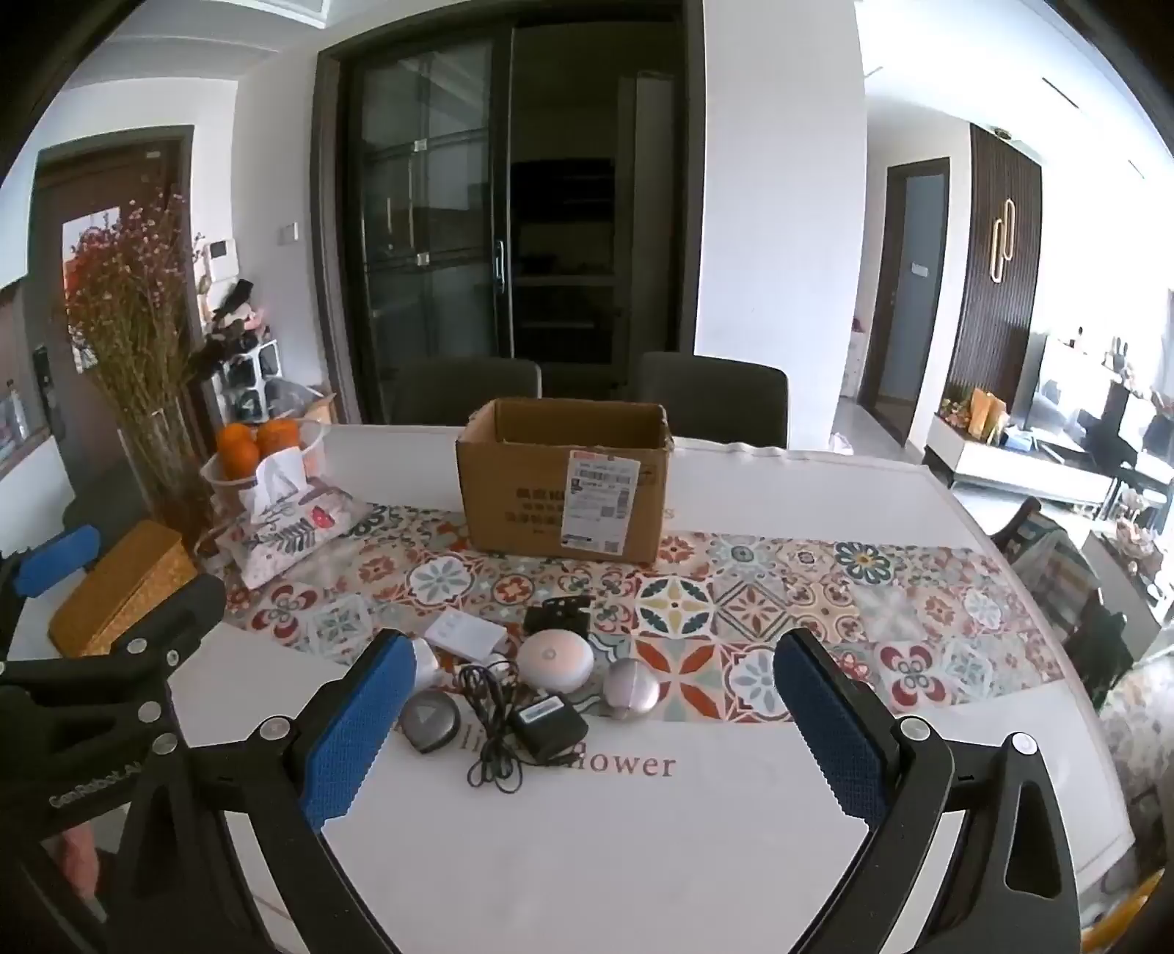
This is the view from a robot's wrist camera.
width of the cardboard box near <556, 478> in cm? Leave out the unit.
23.5
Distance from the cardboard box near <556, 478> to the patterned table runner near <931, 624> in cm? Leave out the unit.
50.1
